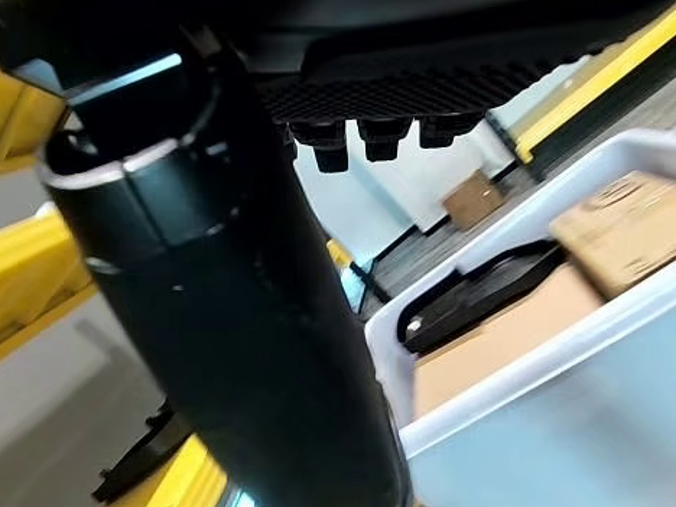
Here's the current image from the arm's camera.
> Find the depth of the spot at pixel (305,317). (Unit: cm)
around 6.1 cm
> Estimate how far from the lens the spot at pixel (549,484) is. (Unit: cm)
around 37.8 cm
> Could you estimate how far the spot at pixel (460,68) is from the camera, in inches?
around 2.5 in
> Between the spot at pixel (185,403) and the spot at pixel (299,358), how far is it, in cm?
around 1.9 cm
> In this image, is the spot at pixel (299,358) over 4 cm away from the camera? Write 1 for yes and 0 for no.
1
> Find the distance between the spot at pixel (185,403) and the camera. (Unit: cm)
around 6.4 cm
